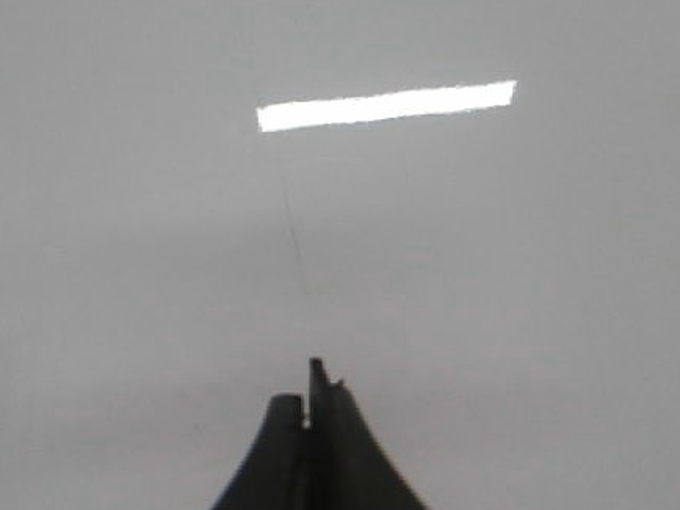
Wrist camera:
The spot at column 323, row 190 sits 31 cm from the camera.
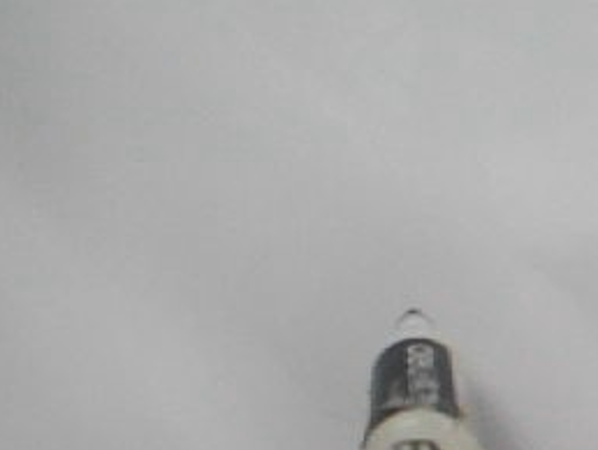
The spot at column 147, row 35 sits 35 cm from the camera.
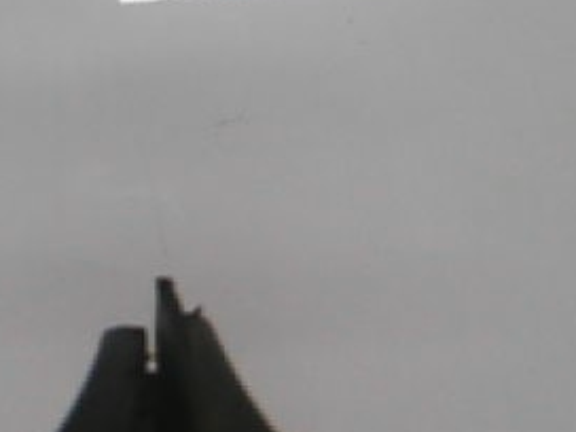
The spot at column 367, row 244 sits 37 cm from the camera.
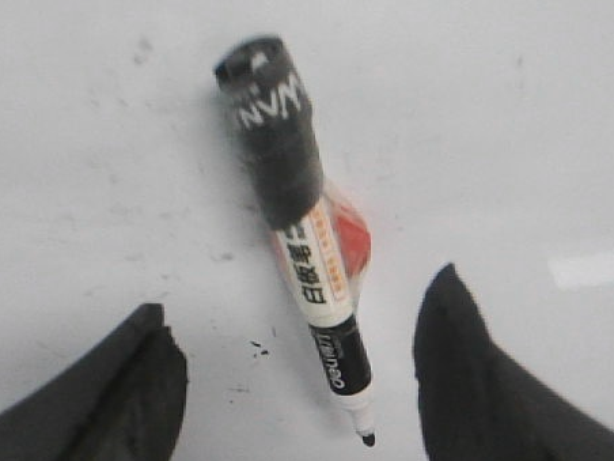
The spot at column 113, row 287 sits 22 cm from the camera.
